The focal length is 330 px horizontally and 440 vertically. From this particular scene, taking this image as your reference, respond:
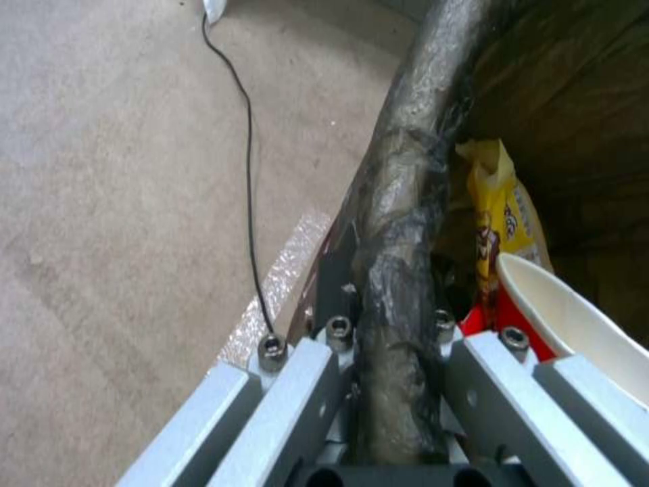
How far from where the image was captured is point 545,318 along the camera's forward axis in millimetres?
196

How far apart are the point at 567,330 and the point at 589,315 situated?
0.014 meters

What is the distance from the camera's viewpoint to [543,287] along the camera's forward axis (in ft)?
0.674

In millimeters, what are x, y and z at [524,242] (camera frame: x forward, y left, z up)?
(239, -143, 3)

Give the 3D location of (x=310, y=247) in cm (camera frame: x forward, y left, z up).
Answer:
(53.1, 2.6, 0.0)

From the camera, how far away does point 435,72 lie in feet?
0.416

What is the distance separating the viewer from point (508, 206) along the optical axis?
0.230 meters

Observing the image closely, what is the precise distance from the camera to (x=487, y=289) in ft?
0.758

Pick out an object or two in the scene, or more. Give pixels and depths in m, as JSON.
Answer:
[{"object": "yellow snack wrapper", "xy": [500, 210], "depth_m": 0.228}, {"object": "red-white cup", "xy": [575, 317], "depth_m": 0.192}]

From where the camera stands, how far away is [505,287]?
0.218 m

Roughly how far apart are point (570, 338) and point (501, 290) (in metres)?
0.044

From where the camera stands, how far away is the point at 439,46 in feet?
0.423

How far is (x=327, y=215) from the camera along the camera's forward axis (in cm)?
55.6
